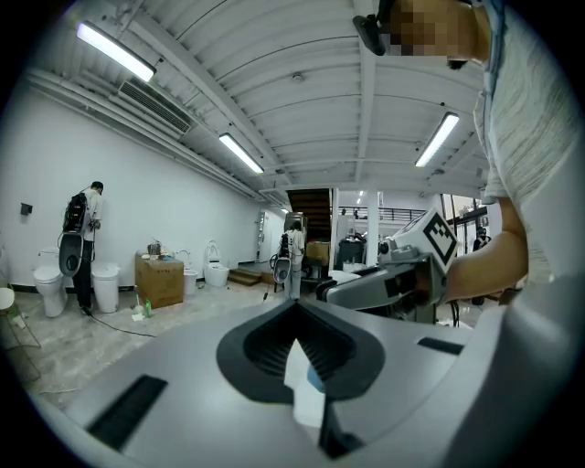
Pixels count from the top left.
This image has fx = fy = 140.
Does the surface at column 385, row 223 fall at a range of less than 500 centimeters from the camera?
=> nope
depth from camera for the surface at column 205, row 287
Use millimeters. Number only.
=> 2518
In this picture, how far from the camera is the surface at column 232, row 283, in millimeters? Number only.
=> 3090
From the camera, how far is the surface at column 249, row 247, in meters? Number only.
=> 4.598
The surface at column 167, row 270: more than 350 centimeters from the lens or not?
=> nope
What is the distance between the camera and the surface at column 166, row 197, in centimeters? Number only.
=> 196.3
